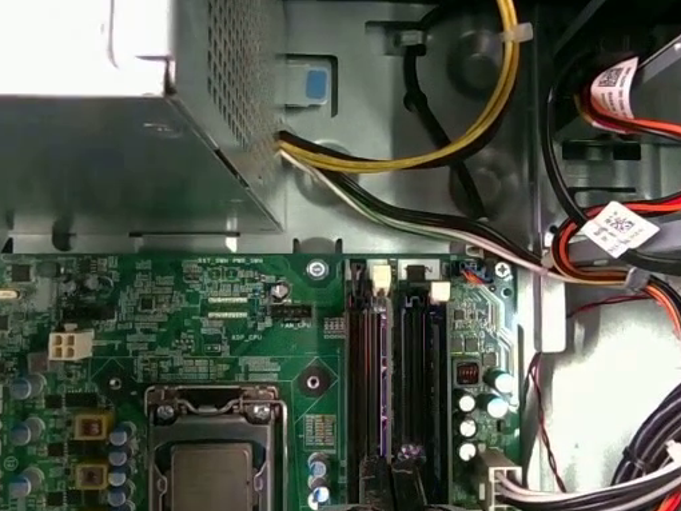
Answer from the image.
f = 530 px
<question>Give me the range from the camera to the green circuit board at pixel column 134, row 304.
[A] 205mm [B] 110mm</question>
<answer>[A]</answer>
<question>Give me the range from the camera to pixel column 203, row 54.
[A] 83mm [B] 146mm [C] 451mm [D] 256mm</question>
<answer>[A]</answer>
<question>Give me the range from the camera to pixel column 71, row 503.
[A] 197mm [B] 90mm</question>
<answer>[A]</answer>
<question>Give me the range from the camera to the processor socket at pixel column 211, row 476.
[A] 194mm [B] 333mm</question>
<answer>[A]</answer>
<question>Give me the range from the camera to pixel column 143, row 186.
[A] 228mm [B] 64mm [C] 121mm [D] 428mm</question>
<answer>[C]</answer>
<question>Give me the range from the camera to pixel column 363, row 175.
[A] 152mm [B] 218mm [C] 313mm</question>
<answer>[B]</answer>
